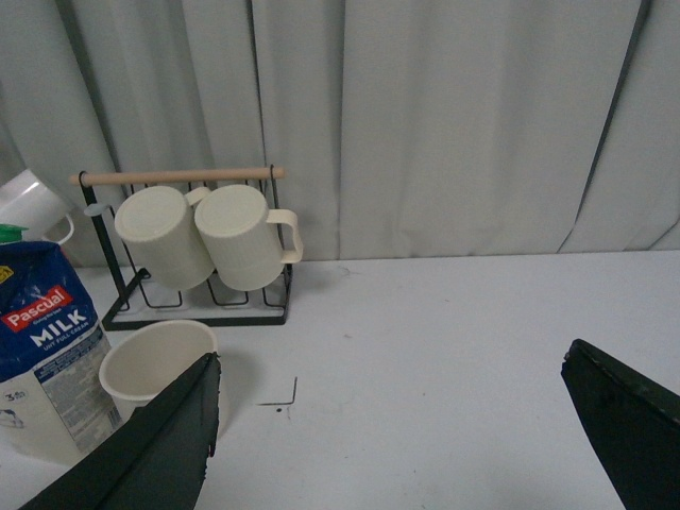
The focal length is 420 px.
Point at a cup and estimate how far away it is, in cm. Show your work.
Pixel: (154, 222)
Edge pixels: (148, 188), (176, 289)
Apparent size = √((176 − 148)² + (289 − 188)²) = 105 px
Physical size ≈ 11.4 cm
Distance = focal length × physical size ÷ apparent size = 420 × 11.4 ÷ 105 = 45.6 cm
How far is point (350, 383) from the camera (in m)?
0.436
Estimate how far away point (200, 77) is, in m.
0.472
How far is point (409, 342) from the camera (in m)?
0.487
